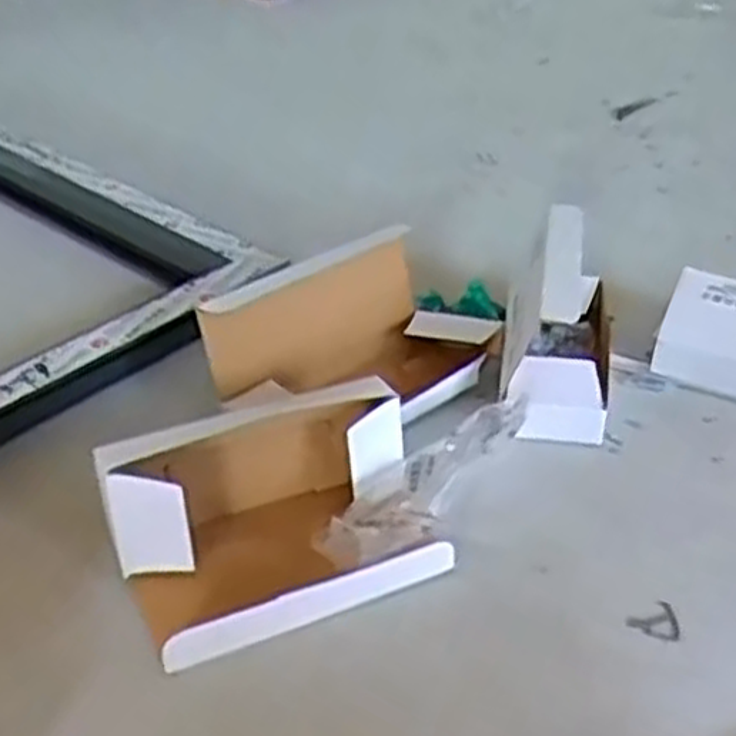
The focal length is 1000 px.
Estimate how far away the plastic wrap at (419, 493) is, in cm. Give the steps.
Endpoints: (316, 550), (525, 412)
Real span ≈ 20.0 cm
Apparent span = sqrt((525 - 316)^2 + (550 - 412)^2) = 250 px
Depth = focal length * real span / apparent span = 1000 * 20.0 / 250 = 80.0 cm
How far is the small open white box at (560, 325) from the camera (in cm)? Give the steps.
Endpoints: (562, 205), (551, 441)
Real span ≈ 22.4 cm
Apparent span = sqrt((562 - 551)^2 + (441 - 205)^2) = 236 px
Depth = focal length * real span / apparent span = 1000 * 22.4 / 236 = 94.9 cm
